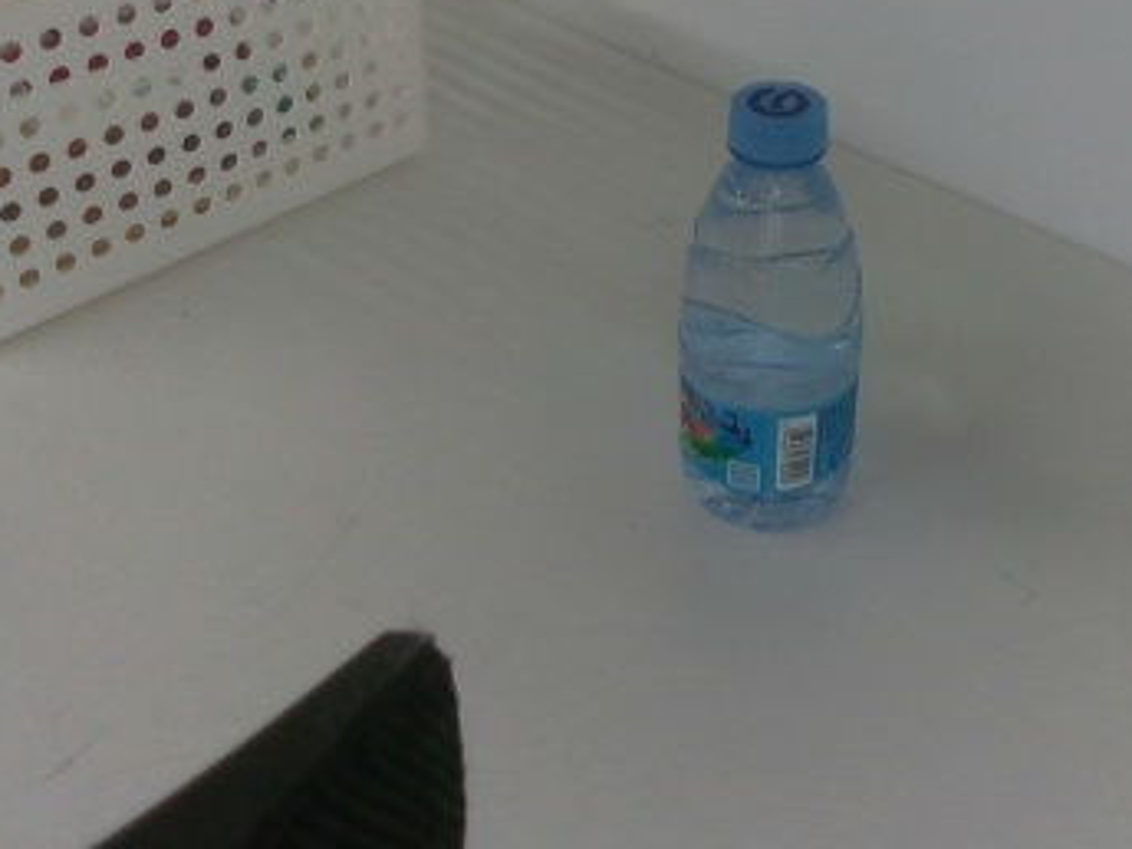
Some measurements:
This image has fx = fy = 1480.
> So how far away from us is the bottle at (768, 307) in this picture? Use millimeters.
About 484 mm from the camera.
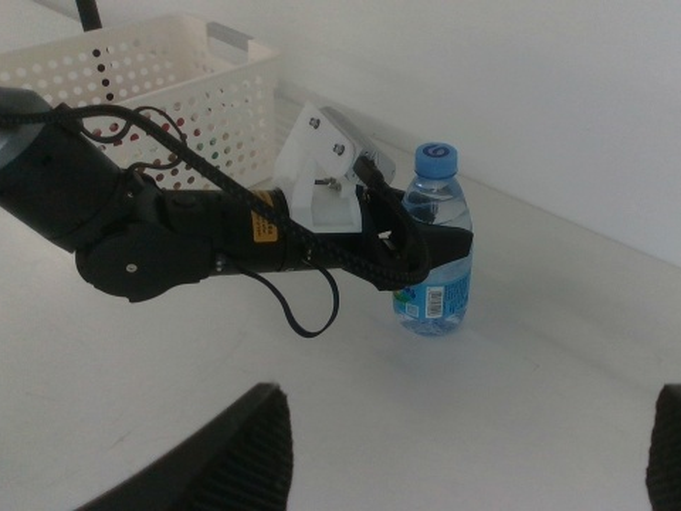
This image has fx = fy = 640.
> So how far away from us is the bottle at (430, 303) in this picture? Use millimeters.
About 500 mm from the camera.
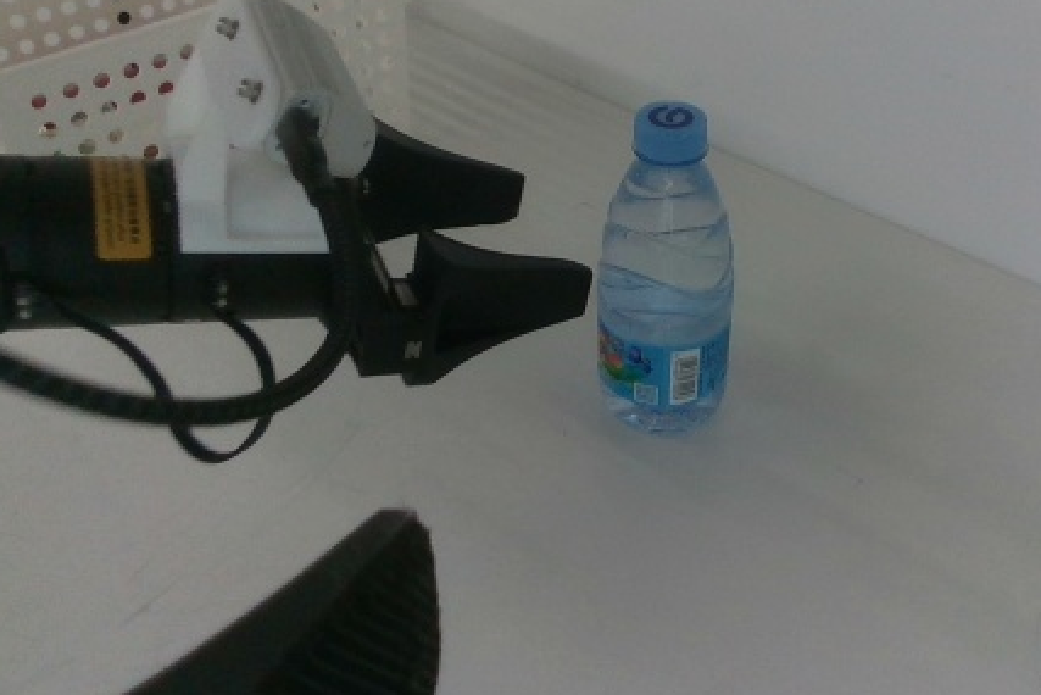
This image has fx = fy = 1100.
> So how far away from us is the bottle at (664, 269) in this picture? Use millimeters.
About 483 mm from the camera.
